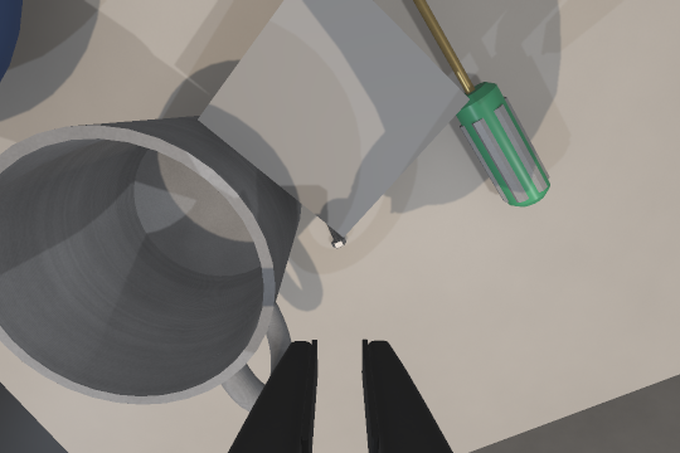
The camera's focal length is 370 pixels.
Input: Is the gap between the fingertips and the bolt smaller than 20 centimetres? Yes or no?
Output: yes
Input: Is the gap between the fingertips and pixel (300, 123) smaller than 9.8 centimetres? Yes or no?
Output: yes
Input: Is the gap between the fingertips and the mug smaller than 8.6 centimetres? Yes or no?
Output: no
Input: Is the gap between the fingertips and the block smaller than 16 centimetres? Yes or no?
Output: yes
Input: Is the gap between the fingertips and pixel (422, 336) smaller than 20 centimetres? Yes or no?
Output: yes
